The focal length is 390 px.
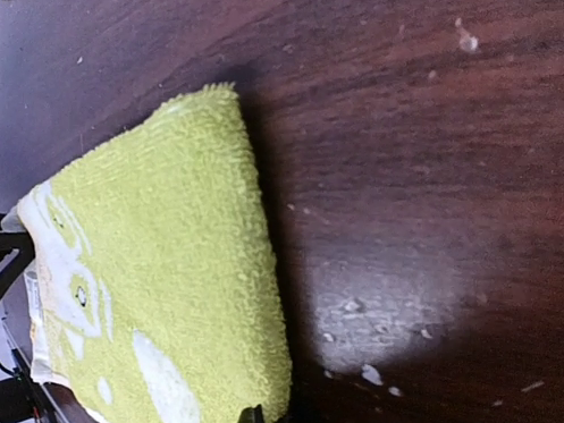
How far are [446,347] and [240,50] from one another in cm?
7.8

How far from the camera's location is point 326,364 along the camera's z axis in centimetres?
8.2

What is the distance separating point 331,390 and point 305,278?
0.03m

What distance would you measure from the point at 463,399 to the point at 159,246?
8.6 cm

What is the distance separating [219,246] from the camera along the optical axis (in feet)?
0.29

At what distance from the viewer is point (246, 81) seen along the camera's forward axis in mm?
87

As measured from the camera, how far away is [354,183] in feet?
0.24

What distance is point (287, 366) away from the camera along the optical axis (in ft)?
0.28

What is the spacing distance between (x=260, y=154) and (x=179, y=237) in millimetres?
31

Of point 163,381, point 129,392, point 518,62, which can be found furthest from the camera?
point 129,392

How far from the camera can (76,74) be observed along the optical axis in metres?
0.16

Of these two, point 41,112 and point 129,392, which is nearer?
point 129,392

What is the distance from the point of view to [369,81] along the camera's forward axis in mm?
67

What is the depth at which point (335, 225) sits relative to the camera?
76 mm

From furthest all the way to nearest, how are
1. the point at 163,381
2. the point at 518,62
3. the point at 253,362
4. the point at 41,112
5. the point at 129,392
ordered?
the point at 41,112 > the point at 129,392 > the point at 163,381 > the point at 253,362 > the point at 518,62

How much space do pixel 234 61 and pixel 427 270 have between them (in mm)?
64

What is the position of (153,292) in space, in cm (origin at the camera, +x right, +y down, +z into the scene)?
(-3.9, 2.5, 11.2)

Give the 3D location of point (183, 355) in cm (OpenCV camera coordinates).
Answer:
(-2.9, 4.3, 10.7)

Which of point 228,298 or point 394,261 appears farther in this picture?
point 228,298

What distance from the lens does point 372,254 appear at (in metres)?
0.07

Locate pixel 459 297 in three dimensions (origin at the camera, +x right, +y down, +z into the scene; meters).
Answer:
(0.031, 0.015, 0.061)

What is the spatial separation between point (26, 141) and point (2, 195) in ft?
0.51

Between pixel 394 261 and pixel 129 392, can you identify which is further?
pixel 129 392
